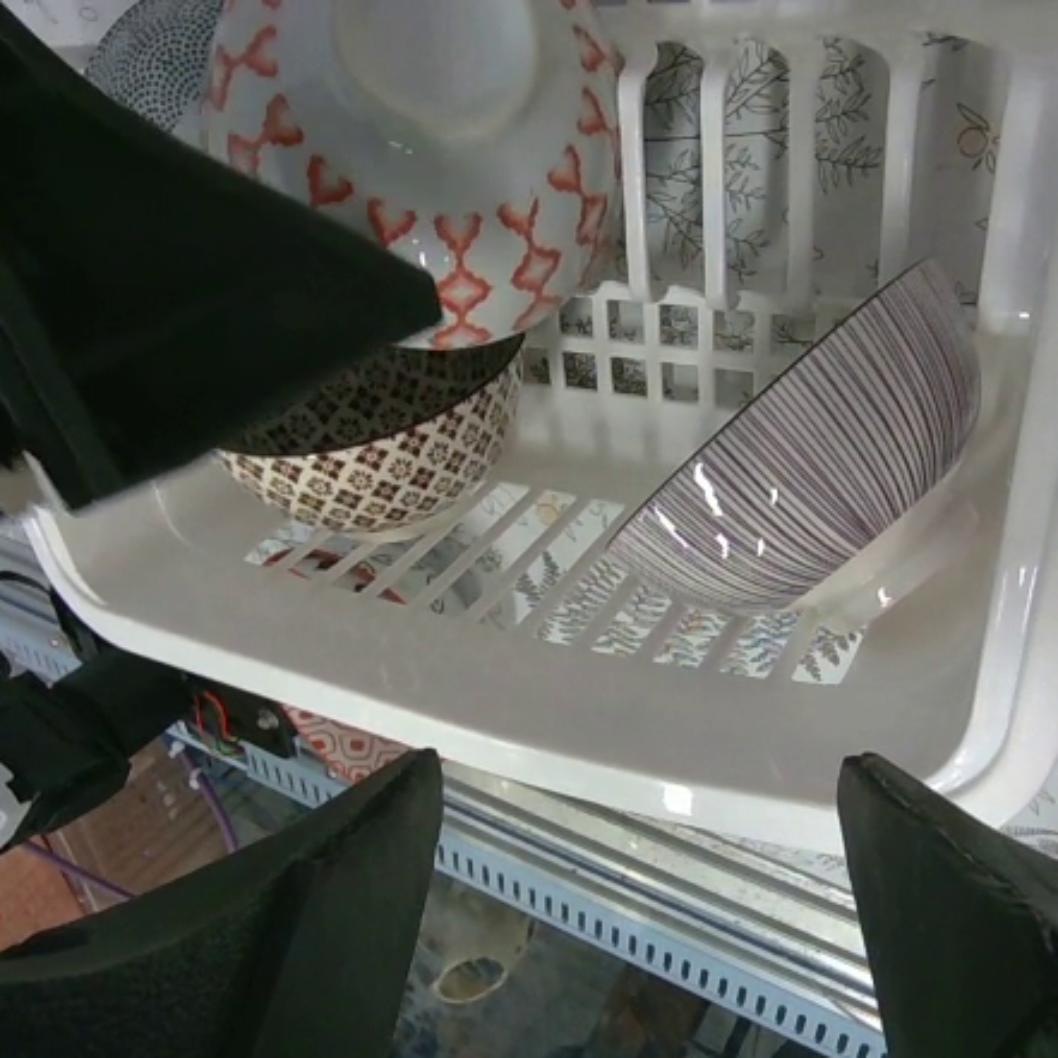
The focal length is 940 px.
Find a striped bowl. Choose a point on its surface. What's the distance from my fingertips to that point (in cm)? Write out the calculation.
Where the fingertips would meet: pixel (629, 705), depth ≈ 14.9 cm
Striped bowl: pixel (795, 493), depth ≈ 21.1 cm
Forward = object depth − fingertip depth = 21.1 − 14.9 = 6.2 cm
Right of the fingertips ≈ 3.7 cm
Down from the fingertips ≈ -4.0 cm
Straight-line distance = √(forward² + right² + down²) = √(6.2² + 3.7² + (-4.0)²) = 8.3 cm
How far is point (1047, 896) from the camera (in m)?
0.08
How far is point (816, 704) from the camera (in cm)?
23.5
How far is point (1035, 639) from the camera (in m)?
0.17
